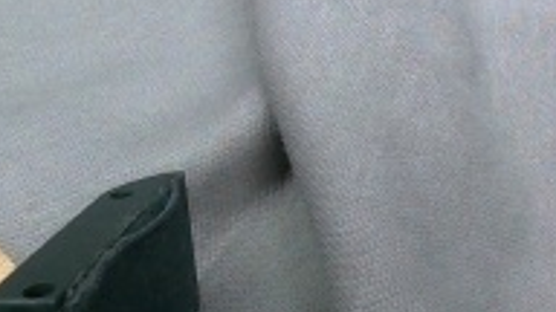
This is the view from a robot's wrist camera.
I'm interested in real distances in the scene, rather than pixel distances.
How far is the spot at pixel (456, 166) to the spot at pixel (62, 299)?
6.2 centimetres.
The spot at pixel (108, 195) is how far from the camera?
9.2 centimetres.
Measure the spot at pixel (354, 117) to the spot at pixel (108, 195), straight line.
3.9 centimetres.
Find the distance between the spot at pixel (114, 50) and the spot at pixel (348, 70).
4.8 centimetres.
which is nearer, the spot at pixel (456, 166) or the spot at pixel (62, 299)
The spot at pixel (62, 299).
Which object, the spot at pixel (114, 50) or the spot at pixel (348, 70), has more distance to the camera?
The spot at pixel (114, 50).
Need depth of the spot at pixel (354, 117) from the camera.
10.1 centimetres.
